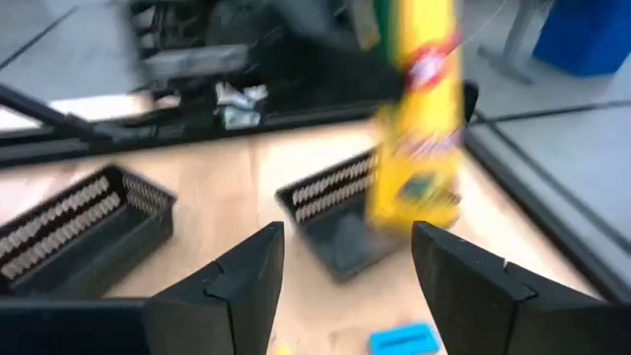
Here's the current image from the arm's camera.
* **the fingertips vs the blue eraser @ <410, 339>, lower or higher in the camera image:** higher
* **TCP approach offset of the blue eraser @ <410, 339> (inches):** 4.0
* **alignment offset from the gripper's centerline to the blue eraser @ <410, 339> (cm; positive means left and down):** -6.5, 15.8
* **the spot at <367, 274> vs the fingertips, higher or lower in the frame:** lower
